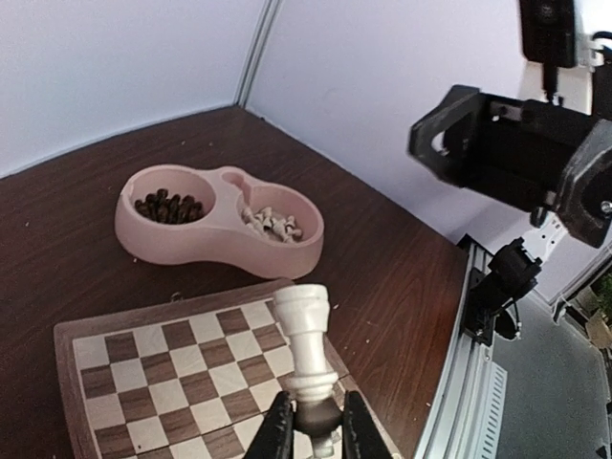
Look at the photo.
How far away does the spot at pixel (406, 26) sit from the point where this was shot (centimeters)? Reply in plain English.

In camera coordinates, the spot at pixel (406, 26) has a depth of 57.4 centimetres.

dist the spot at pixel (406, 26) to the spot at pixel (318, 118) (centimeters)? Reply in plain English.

The actual distance between the spot at pixel (406, 26) and the spot at pixel (318, 118) is close to 31.9 centimetres.

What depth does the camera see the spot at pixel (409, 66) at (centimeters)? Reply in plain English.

The camera sees the spot at pixel (409, 66) at a depth of 61.4 centimetres.

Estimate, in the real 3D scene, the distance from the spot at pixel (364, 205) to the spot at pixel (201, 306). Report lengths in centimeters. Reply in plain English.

The direct distance between the spot at pixel (364, 205) and the spot at pixel (201, 306) works out to 42.1 centimetres.

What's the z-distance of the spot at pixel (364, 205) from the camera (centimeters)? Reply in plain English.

The distance between the lens and the spot at pixel (364, 205) is 65.6 centimetres.

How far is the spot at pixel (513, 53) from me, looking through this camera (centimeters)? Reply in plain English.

The spot at pixel (513, 53) lies at roughly 49.1 centimetres from the camera.

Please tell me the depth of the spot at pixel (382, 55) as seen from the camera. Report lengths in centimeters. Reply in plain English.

The spot at pixel (382, 55) has a depth from the camera of 63.3 centimetres.

